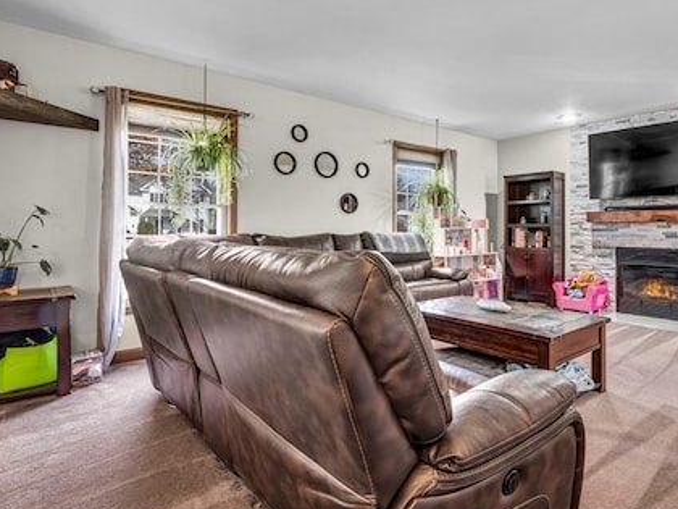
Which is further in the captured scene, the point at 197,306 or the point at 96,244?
the point at 96,244

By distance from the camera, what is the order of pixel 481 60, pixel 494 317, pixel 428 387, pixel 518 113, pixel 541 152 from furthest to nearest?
pixel 541 152 → pixel 518 113 → pixel 481 60 → pixel 494 317 → pixel 428 387

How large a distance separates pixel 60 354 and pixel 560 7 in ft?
12.7

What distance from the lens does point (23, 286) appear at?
3562 mm

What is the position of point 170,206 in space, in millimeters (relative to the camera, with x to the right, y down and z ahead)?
(-1368, -420, 3991)

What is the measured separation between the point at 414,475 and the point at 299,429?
1.07 ft

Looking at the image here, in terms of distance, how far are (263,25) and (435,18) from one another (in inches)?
47.1

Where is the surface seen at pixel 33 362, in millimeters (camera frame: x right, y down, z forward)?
(-1859, 657, 3179)

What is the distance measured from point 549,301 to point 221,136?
15.0 feet

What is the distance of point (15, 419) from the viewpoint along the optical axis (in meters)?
2.90

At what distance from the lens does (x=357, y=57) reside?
11.9 ft

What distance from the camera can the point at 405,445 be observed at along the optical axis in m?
1.08

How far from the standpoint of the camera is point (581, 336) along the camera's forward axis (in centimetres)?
264

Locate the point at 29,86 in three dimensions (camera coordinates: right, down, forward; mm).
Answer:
(-2160, -1215, 3513)

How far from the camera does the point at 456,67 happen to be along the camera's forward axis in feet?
12.2

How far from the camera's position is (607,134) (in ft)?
16.7

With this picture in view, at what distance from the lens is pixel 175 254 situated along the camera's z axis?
209cm

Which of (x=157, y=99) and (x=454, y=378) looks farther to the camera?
(x=157, y=99)

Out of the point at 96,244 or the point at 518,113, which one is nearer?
the point at 96,244

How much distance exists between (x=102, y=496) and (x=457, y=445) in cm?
164

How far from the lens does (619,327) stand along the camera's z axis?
174 inches

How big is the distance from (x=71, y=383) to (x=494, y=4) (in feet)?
12.1

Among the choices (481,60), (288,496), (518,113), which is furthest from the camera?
(518,113)
